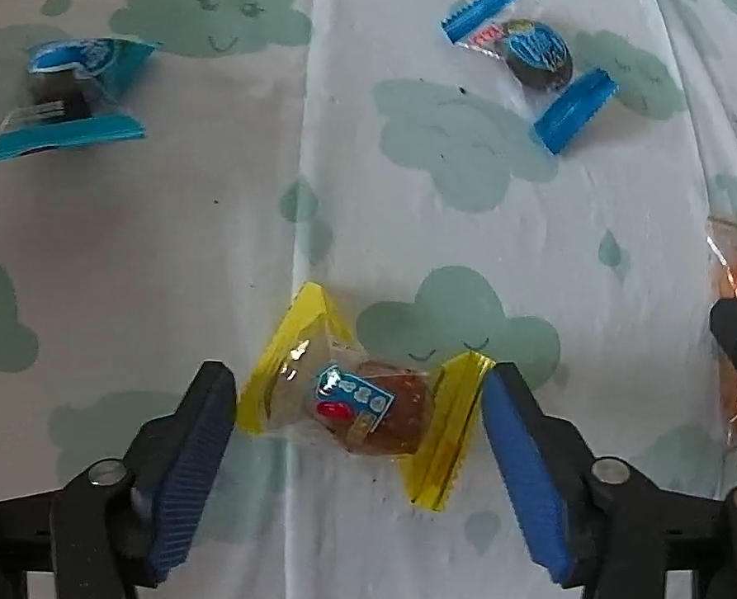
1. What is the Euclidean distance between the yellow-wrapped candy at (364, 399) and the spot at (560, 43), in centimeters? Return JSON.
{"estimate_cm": 13.7}
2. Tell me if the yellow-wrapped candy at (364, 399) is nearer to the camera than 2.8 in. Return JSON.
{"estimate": false}
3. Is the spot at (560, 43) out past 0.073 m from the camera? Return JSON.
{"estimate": true}
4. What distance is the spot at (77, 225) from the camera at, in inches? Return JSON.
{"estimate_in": 4.9}
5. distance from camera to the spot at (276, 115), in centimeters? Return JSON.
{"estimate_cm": 14.4}
